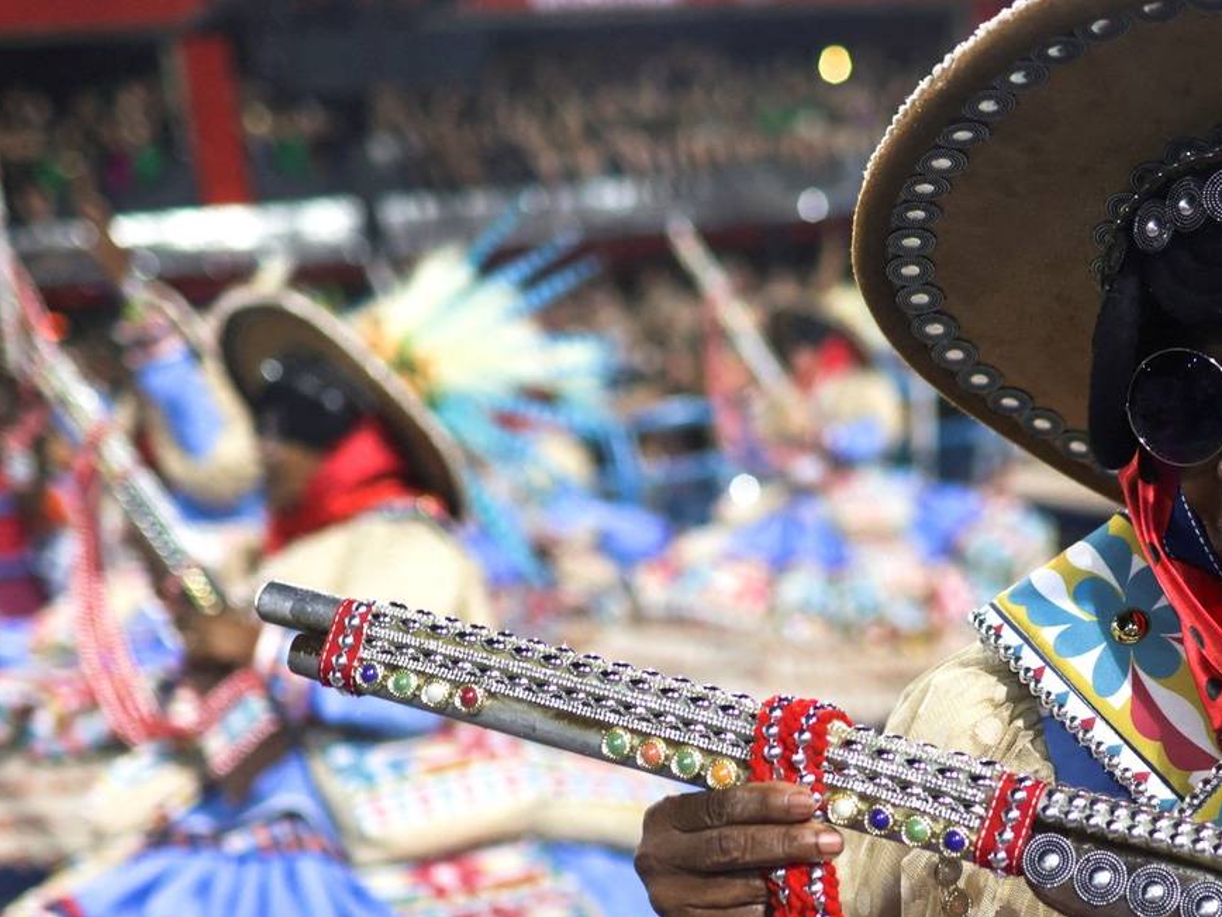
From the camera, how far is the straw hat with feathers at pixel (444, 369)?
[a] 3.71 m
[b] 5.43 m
a
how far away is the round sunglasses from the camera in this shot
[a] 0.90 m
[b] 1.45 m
b
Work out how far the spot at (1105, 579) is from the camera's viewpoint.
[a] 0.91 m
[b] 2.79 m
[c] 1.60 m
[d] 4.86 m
c
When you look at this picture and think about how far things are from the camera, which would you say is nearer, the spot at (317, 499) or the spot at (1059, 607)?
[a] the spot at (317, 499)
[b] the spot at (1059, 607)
b
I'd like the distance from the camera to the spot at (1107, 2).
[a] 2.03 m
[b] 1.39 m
b
